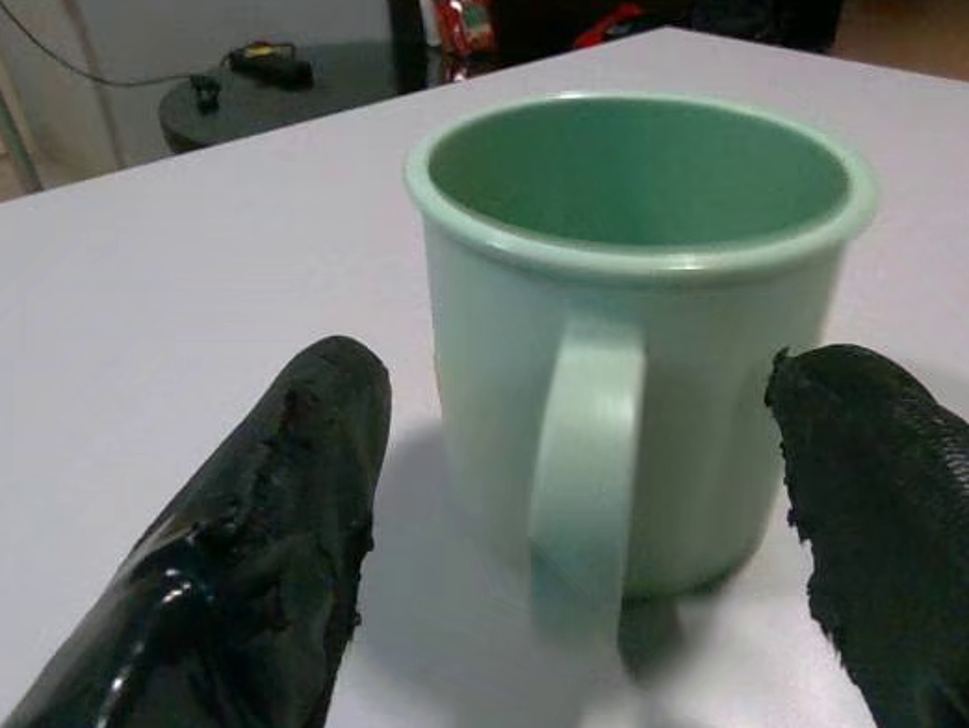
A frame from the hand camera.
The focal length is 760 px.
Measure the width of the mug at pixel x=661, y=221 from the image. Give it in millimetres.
72 millimetres
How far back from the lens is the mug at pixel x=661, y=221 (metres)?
0.189 metres
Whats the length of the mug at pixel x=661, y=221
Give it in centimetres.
11.0 centimetres
